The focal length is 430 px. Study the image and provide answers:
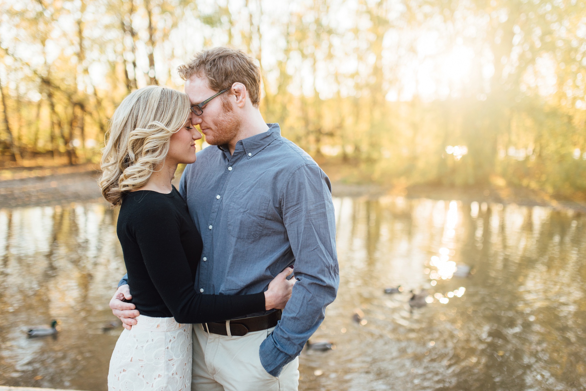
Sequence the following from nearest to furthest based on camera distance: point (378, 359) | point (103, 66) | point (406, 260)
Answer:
point (378, 359), point (406, 260), point (103, 66)

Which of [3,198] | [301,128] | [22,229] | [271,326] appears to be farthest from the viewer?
[301,128]

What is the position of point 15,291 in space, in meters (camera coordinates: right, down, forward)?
(-4.36, 1.51, 6.71)

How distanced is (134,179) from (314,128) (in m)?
24.5

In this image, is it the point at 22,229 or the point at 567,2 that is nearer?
the point at 22,229

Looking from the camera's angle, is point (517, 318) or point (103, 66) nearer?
point (517, 318)

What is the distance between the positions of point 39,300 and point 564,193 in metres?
18.4

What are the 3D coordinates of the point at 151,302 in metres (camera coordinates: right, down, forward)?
(-0.60, 0.45, 1.80)

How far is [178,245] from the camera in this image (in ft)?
5.55

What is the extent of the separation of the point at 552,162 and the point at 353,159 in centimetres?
1098

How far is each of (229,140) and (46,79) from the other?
20937 mm

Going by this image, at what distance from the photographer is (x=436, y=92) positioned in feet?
56.8

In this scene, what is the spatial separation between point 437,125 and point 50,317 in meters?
15.4

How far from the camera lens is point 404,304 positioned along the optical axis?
6.69m

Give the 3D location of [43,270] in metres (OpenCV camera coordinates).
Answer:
(-4.52, 1.35, 7.73)

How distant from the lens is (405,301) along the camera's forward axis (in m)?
6.78

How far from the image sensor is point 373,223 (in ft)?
41.6

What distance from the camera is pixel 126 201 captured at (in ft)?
5.85

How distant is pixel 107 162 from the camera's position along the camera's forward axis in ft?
6.12

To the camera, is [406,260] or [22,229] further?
[22,229]

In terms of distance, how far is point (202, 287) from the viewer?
194 cm

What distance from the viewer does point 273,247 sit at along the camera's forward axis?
1876 mm

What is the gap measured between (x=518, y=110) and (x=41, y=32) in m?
20.2
